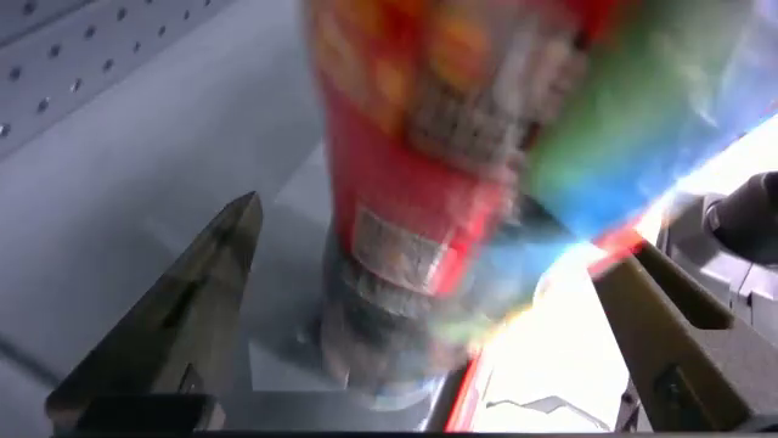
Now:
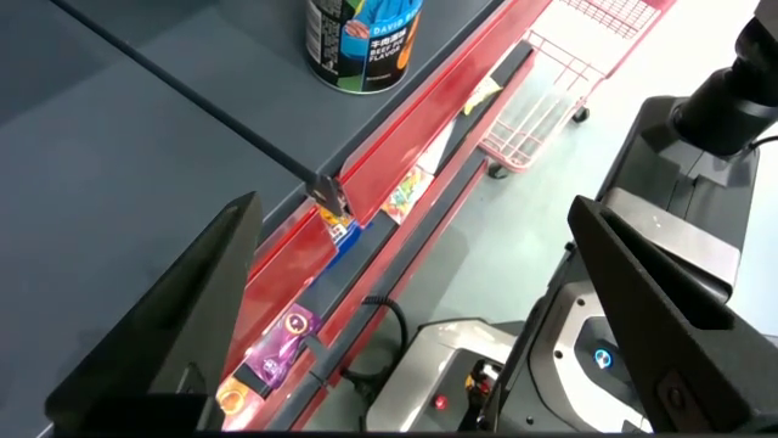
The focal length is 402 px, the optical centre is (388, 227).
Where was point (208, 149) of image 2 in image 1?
out of view
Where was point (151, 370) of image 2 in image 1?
on the gripper
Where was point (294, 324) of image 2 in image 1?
out of view
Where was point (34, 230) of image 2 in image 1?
out of view
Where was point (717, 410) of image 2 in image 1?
on the gripper
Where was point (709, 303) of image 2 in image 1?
on the gripper
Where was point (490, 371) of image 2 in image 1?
out of view
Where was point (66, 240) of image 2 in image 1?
out of view
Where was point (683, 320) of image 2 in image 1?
on the gripper
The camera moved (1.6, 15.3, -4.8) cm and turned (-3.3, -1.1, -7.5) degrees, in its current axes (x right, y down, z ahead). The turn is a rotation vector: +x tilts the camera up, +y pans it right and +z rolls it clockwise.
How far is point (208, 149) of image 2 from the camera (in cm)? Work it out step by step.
Match in image 1: out of view, so can't triangulate
Estimated depth ≈ 21.3 cm
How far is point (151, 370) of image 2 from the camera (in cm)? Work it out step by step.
Match in image 1: it moves with the camera, so can't triangulate
Estimated depth ≈ 7.1 cm
